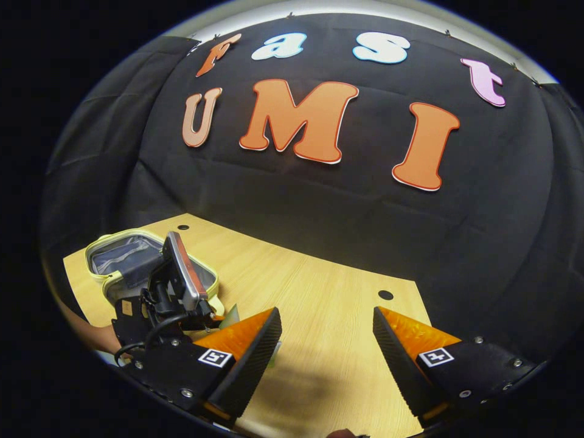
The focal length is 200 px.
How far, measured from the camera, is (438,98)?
1.141 ft

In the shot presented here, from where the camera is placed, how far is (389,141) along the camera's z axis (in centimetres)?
46.5

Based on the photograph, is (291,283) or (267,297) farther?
(291,283)

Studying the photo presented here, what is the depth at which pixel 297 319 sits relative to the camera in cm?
40.1

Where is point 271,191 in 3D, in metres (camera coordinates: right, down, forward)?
(-0.074, -0.105, 0.665)

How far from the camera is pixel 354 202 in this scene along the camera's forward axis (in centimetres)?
56.8

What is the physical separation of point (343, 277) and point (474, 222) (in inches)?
19.30

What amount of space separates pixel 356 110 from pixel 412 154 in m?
0.221

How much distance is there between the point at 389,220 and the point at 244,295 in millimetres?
482

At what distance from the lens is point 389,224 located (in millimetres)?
544

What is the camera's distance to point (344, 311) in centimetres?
43.5

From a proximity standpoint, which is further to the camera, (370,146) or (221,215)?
(221,215)

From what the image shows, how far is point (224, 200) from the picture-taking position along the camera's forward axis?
2.492 feet

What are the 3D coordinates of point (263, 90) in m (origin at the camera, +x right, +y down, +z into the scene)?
(-0.126, -0.510, 0.549)

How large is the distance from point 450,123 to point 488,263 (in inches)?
22.87

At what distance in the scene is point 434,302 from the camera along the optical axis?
0.556 metres
